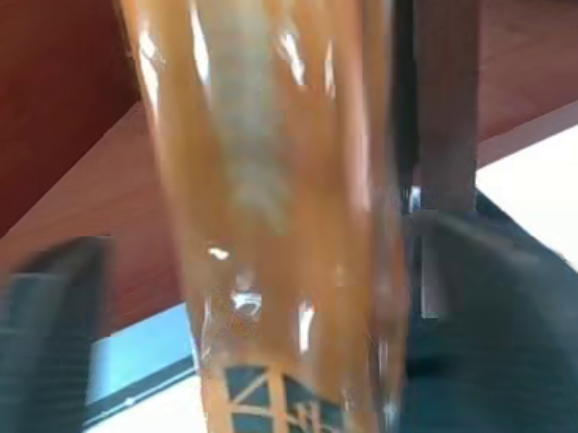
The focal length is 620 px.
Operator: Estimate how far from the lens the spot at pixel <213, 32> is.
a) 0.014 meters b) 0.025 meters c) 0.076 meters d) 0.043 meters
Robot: c) 0.076 meters
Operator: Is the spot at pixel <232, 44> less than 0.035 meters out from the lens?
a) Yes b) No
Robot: b) No
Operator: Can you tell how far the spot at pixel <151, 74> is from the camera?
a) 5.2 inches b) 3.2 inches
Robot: b) 3.2 inches
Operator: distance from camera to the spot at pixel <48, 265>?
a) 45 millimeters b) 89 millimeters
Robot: b) 89 millimeters
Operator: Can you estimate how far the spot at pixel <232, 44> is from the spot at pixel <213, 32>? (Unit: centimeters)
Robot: 0.3 centimeters.
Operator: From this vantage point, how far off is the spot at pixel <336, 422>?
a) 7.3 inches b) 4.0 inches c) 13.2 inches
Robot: b) 4.0 inches
